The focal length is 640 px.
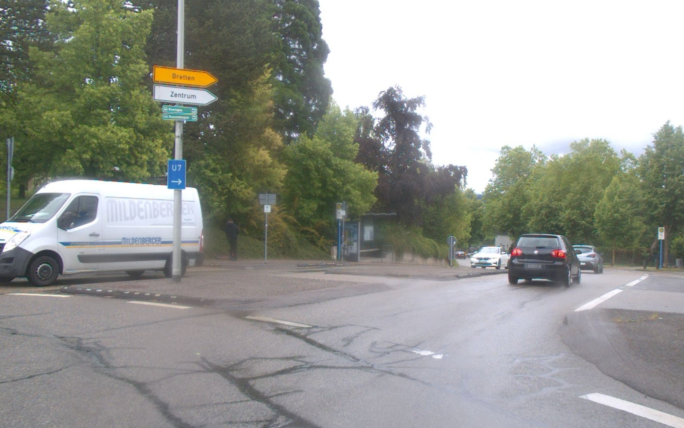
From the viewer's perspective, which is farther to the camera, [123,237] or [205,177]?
[205,177]

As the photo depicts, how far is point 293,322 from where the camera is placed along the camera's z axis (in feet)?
32.0

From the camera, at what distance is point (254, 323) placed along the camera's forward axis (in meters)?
9.53

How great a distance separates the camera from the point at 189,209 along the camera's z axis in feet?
58.7

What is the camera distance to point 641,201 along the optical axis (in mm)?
51572

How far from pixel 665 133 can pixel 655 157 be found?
1949 mm

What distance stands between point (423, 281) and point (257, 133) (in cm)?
1574

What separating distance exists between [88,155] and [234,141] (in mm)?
9986

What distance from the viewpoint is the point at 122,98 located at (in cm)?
2540

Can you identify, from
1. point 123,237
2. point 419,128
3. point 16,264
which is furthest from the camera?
point 419,128

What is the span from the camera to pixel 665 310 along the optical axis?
11891 mm

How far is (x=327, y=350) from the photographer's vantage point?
7.63 metres

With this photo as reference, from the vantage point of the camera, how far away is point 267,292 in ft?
43.3

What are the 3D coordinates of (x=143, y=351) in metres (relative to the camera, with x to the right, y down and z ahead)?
(-2.27, 1.50, 7.42)

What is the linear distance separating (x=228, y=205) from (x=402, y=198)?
16.1 m

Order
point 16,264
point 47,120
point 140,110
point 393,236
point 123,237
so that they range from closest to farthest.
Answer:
point 16,264
point 123,237
point 47,120
point 140,110
point 393,236

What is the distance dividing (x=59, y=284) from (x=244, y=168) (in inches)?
692

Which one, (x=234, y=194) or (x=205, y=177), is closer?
(x=205, y=177)

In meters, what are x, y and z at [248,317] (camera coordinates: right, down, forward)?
(-1.46, 1.55, 10.08)

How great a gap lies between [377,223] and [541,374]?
132 ft

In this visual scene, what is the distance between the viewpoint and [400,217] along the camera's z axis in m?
47.0

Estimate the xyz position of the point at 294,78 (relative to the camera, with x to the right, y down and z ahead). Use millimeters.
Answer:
(-3328, -9099, 45505)

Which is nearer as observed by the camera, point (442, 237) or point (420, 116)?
point (420, 116)
